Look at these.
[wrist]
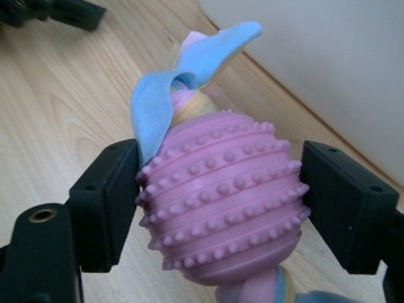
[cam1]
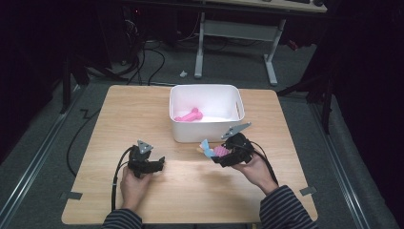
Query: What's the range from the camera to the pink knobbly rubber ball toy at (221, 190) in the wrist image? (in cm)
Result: 7.9 centimetres.
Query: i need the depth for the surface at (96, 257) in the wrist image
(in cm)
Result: 7.3 centimetres.
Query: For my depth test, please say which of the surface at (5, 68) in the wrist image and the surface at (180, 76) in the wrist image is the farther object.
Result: The surface at (5, 68) in the wrist image.
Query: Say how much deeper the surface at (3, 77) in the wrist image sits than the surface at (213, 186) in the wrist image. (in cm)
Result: 15.5 centimetres.
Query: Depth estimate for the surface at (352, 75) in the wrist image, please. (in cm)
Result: 16.4 centimetres.
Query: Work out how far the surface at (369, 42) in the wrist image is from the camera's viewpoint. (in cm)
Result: 14.5 centimetres.
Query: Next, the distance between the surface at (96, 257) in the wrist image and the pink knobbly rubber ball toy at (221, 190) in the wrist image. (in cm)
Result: 3.7 centimetres.
